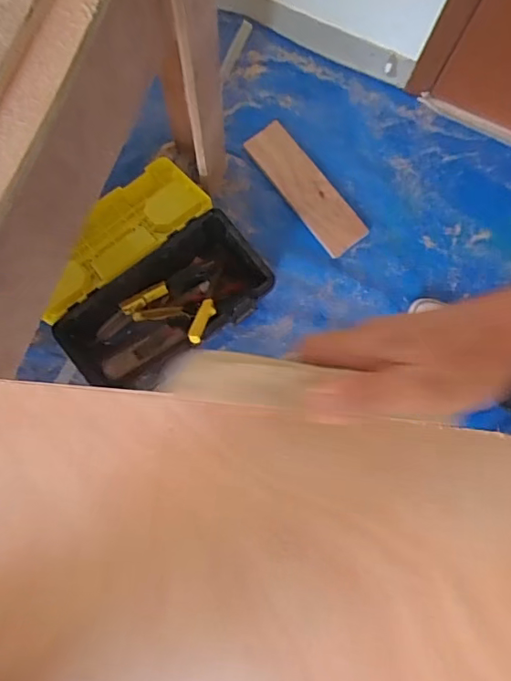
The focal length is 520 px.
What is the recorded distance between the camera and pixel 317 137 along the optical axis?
1175 mm

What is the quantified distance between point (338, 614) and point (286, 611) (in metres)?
0.031

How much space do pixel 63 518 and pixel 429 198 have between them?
1096 mm

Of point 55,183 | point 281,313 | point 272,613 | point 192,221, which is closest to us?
point 272,613

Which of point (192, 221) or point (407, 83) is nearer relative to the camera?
point (192, 221)

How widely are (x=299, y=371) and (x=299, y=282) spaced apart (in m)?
0.823

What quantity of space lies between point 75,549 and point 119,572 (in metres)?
0.031

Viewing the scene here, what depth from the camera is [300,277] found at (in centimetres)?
112.6

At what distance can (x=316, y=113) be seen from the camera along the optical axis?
3.903 ft

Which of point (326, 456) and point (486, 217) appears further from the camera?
point (486, 217)

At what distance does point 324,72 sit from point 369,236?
0.407m

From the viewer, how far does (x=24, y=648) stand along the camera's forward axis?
1.023ft

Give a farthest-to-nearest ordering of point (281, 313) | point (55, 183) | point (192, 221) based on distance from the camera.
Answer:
point (281, 313)
point (192, 221)
point (55, 183)

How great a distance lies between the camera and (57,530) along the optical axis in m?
0.326

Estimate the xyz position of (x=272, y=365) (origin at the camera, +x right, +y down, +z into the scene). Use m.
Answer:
(0.010, 0.015, 0.314)

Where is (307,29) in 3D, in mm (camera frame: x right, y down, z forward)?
(118, -712, 1198)

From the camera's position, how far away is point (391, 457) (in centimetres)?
32.6

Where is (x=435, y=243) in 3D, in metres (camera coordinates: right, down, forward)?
(0.403, -0.217, 1.169)

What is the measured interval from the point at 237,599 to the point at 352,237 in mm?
956

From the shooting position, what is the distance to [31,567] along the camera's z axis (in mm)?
323

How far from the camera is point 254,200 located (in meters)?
1.141

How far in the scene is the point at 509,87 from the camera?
1.064 metres
